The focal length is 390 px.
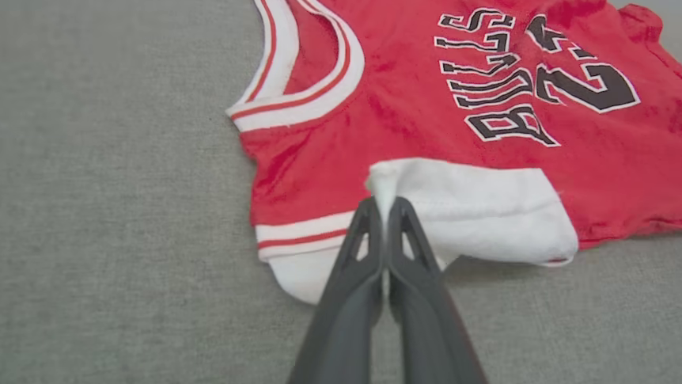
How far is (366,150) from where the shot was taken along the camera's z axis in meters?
0.22

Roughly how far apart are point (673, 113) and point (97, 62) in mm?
381

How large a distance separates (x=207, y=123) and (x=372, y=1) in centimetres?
17.5

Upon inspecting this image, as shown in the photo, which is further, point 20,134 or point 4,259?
point 20,134

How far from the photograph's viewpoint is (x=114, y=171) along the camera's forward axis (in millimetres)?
202

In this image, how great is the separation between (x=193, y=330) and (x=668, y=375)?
23.6 centimetres

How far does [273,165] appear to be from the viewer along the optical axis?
0.21 metres

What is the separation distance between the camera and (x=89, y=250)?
0.18 m

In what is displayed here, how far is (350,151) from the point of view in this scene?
0.22 m

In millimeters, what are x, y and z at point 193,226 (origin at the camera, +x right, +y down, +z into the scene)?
(-68, 15, 191)

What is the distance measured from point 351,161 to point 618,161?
0.18 metres

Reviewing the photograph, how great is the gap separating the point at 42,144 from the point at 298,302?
0.15m

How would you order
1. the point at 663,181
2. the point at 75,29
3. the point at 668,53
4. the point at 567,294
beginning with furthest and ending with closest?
the point at 668,53, the point at 75,29, the point at 663,181, the point at 567,294

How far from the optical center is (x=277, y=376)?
165 mm

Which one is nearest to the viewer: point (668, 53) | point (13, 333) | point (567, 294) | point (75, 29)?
point (13, 333)

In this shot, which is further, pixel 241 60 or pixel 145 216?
pixel 241 60

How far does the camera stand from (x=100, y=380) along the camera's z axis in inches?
6.18

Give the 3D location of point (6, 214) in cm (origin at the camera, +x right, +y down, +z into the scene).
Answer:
(-14.6, 1.0, 18.5)

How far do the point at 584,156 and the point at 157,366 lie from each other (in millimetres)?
262

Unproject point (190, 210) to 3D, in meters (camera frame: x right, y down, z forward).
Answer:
(-0.071, 0.008, 0.195)

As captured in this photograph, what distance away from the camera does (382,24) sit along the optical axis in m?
0.29

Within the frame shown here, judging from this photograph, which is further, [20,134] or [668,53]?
[668,53]

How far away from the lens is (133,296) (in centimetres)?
17.3
